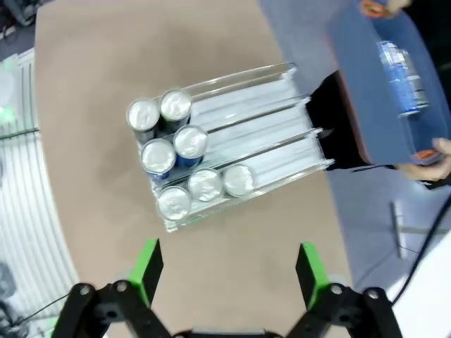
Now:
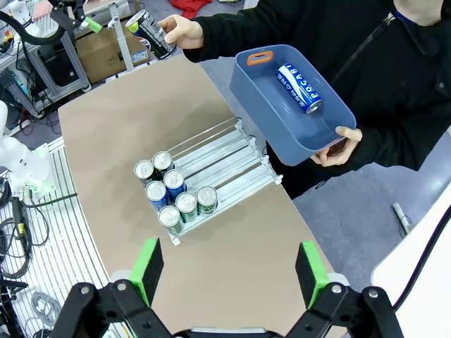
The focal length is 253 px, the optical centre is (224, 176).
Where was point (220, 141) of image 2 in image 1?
[258, 90]
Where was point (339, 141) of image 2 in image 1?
[439, 153]
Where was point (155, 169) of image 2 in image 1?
[161, 117]
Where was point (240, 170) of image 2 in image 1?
[279, 139]
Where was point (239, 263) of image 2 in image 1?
[253, 269]
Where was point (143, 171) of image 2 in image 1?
[141, 117]
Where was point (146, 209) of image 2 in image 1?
[135, 173]
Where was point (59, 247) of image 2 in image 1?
[12, 198]
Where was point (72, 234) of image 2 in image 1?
[29, 183]
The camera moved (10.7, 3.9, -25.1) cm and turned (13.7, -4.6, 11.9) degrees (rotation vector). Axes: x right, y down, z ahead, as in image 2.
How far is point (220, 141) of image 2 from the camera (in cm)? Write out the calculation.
Same point in image 1: (258, 90)
Lens distortion: small
Corrected for the turn = (258, 90) rotated by (-13.7, 4.6, -11.9) degrees = (265, 146)
Shift in x = 265 - 220 = 45 px
Pixels from centre = 265 - 224 = 41 px
Depth = (focal length × move right - pixels from centre × move ahead) / shift = (253 × 10.7 - 41 × (-25.1)) / 45 = (2707.1 - (-1029.1)) / 45 = 3736.2 / 45 = 83.0 cm
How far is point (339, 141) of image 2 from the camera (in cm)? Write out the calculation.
Same point in image 1: (439, 153)
Lens distortion: too large to triangulate
Depth by eye ≈ 54.0 cm
